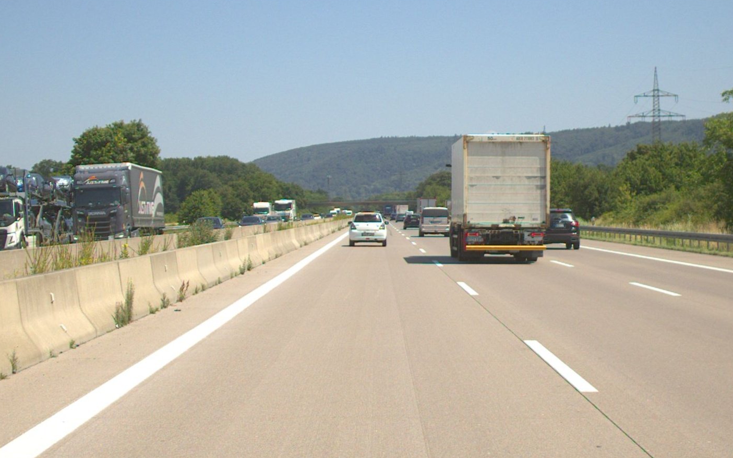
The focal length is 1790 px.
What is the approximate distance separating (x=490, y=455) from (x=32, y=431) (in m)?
3.31

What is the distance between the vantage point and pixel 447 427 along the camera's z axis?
12.7 m

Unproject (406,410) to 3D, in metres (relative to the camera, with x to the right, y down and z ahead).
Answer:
(0.31, 1.40, 13.88)

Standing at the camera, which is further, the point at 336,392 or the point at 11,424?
the point at 336,392

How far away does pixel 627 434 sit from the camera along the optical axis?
487 inches

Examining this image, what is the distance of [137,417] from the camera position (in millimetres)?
13210

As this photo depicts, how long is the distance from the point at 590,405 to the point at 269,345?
666cm

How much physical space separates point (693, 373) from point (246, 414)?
5.45m

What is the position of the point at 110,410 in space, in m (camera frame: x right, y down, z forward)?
(-1.96, 1.38, 13.71)

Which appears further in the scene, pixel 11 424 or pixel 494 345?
pixel 494 345

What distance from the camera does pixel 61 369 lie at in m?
17.3

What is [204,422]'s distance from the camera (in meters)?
12.9

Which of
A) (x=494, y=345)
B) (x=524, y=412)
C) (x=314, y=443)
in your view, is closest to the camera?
(x=314, y=443)

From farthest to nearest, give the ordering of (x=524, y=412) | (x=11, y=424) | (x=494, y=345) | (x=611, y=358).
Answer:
(x=494, y=345) > (x=611, y=358) > (x=524, y=412) > (x=11, y=424)

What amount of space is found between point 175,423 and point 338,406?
1.67 m

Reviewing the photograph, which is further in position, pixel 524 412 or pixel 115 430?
pixel 524 412

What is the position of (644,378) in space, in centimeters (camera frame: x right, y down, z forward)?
(256, 137, 1645)

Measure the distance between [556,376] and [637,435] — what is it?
4.37 meters

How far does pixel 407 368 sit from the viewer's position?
57.5 feet

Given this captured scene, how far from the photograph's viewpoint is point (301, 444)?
11689 mm

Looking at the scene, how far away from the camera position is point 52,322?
1882 cm

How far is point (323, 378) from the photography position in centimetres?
1631

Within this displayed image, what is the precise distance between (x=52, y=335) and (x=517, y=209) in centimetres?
3403
